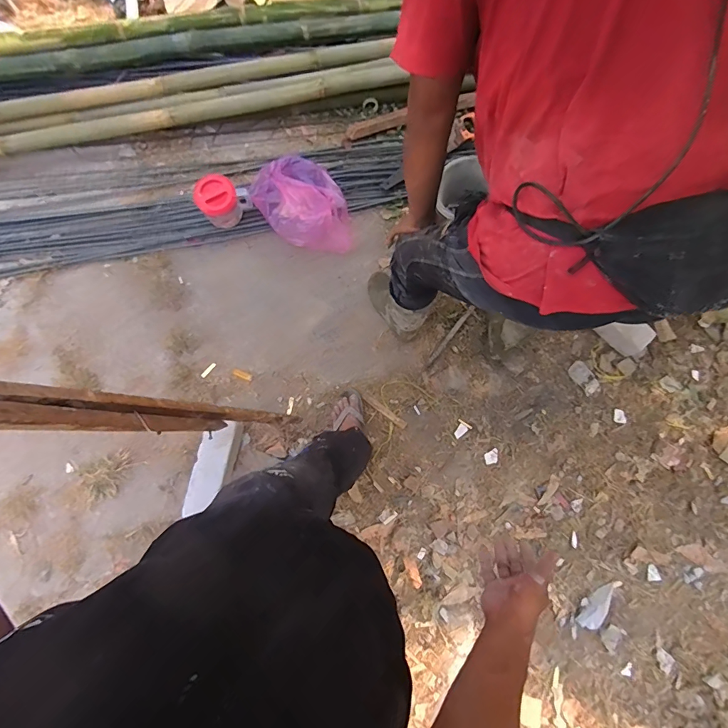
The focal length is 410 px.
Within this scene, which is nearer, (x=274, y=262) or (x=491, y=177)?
(x=491, y=177)

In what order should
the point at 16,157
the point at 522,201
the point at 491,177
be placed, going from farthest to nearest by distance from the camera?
the point at 16,157
the point at 491,177
the point at 522,201

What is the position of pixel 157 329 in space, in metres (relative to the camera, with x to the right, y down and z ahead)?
(-0.706, -0.118, 1.387)

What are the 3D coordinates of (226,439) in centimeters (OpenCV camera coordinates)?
(-41.8, 22.8, 123.4)

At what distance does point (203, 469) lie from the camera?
1228 millimetres

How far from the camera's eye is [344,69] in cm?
152.0

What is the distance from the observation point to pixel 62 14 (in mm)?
1636

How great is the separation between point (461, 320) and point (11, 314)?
61.21 inches

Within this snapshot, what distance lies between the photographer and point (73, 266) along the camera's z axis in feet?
4.659

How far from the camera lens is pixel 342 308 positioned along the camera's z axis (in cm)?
145.5

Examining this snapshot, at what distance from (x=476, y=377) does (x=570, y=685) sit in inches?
38.86

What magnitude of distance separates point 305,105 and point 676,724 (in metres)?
2.421

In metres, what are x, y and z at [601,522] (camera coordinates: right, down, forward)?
(0.796, 0.531, 1.361)

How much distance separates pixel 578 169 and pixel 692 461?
1.421 m

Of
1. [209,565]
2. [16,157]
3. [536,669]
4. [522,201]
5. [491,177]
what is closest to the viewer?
[209,565]

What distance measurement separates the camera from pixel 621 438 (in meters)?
1.432

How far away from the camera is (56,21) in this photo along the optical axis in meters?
1.645

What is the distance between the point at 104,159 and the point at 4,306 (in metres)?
0.631

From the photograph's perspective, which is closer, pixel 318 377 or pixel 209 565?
pixel 209 565

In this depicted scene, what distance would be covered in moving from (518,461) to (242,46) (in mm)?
1811

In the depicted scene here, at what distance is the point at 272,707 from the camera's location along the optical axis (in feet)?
1.442

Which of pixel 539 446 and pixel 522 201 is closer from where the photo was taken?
pixel 522 201

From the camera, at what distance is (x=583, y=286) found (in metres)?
0.562
